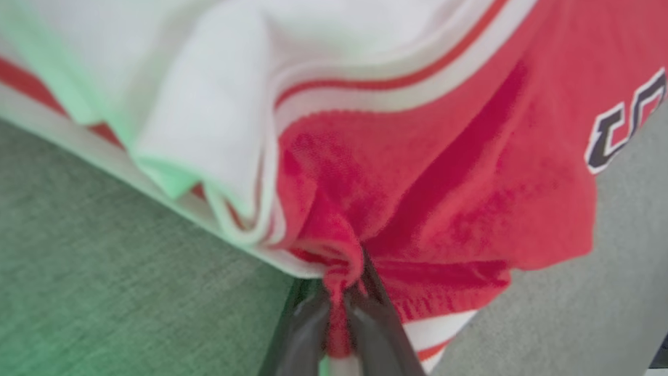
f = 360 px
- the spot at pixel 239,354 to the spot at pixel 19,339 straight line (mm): 48
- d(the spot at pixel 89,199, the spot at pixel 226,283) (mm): 37
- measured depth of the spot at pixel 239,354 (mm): 93
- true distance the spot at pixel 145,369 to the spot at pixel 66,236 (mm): 36
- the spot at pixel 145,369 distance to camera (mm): 84
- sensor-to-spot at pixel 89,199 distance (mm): 82
